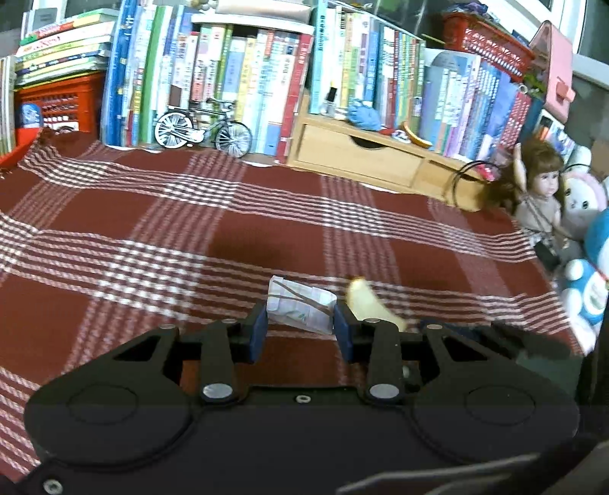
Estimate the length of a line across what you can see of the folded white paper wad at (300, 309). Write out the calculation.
Real span: about 2.4 cm
Edges: (296, 328), (307, 286)
Apparent span = sqrt((307 - 296)^2 + (328 - 286)^2) = 43 px
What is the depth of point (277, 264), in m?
0.275
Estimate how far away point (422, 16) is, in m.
0.534
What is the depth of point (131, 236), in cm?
24.8
